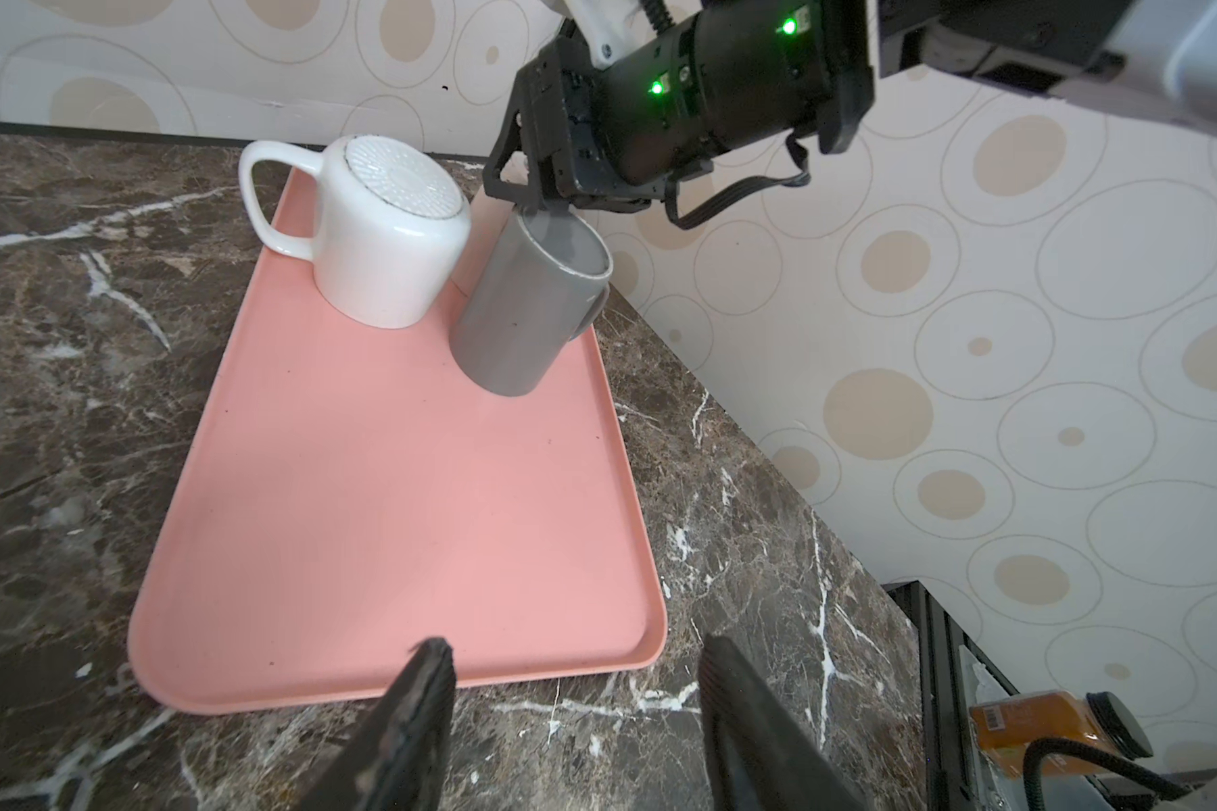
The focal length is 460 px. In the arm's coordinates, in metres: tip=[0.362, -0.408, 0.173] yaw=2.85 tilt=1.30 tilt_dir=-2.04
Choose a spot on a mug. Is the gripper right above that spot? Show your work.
Mug: at (390, 226)
Where the gripper would land: (377, 782)
Offset right in the picture: about -0.081 m, ignoring height (the point only appears right of the landing spot because of the viewpoint)
Offset up in the picture: about 0.224 m
Picture right, in the arm's axes = (cos(yaw), sin(yaw)) = (cos(2.85), sin(2.85)) = (-0.958, 0.287)
Picture up, in the arm's axes = (-sin(yaw), cos(yaw)) = (-0.287, -0.958)
Move = offset right * picture right + offset up * picture up = -0.081 * (-0.958, 0.287) + 0.224 * (-0.287, -0.958) = (0.013, -0.238) m
New position = tip + move = (0.362, -0.408) + (0.013, -0.238) = (0.375, -0.646) m
Distance to move = sqrt(0.013^2 + (-0.238)^2) = 0.238 m
Lined up (within 0.02 m)? 0.238 >= 0.02, so no
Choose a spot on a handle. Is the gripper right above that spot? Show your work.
Handle: at (264, 150)
Where the gripper would land: (377, 782)
Offset right in the picture: about -0.153 m
Offset up in the picture: about 0.240 m
Picture right, in the arm's axes = (cos(yaw), sin(yaw)) = (cos(2.85), sin(2.85)) = (-0.958, 0.287)
Picture up, in the arm's axes = (-sin(yaw), cos(yaw)) = (-0.287, -0.958)
Move = offset right * picture right + offset up * picture up = -0.153 * (-0.958, 0.287) + 0.240 * (-0.287, -0.958) = (0.078, -0.274) m
New position = tip + move = (0.362, -0.408) + (0.078, -0.274) = (0.440, -0.682) m
Distance to move = sqrt(0.078^2 + (-0.274)^2) = 0.285 m
Lined up (within 0.02 m)? 0.285 >= 0.02, so no
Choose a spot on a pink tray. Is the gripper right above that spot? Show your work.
Pink tray: at (395, 508)
Where the gripper would land: (377, 782)
Offset right in the picture: about -0.024 m, ignoring height (the point only appears right of the landing spot because of the viewpoint)
Offset up in the picture: about 0.113 m
Picture right, in the arm's axes = (cos(yaw), sin(yaw)) = (cos(2.85), sin(2.85)) = (-0.958, 0.287)
Picture up, in the arm's axes = (-sin(yaw), cos(yaw)) = (-0.287, -0.958)
Move = offset right * picture right + offset up * picture up = -0.024 * (-0.958, 0.287) + 0.113 * (-0.287, -0.958) = (-0.009, -0.115) m
New position = tip + move = (0.362, -0.408) + (-0.009, -0.115) = (0.353, -0.523) m
Distance to move = sqrt((-0.009)^2 + (-0.115)^2) = 0.115 m
Lined up (within 0.02 m)? 0.115 >= 0.02, so no
